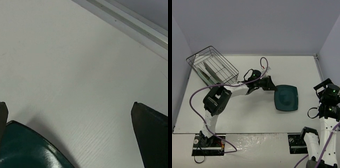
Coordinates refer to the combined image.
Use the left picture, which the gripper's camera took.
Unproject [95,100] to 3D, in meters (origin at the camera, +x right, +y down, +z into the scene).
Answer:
(0.019, 0.028, 0.363)

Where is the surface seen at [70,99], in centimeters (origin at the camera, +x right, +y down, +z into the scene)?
(-2.4, 2.7, 37.6)

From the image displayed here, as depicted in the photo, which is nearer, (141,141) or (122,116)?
(141,141)

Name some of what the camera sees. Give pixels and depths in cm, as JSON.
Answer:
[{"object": "metal rail", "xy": [128, 17], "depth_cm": 39.4}]

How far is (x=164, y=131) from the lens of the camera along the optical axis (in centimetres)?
9.8

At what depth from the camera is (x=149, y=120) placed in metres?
0.116

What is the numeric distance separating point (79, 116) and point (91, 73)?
78mm

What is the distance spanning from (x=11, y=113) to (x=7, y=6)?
0.243 metres

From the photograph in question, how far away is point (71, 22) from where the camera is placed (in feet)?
1.327

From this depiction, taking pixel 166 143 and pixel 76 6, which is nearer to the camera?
pixel 166 143

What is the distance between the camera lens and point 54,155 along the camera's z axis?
33.6cm

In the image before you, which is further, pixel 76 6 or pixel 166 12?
pixel 76 6

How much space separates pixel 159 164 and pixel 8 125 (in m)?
0.289

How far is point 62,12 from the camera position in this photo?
41.5 cm

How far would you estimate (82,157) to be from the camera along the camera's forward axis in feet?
1.155

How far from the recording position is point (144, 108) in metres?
0.128

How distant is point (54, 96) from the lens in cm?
38.6

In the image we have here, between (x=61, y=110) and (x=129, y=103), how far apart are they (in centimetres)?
12.0
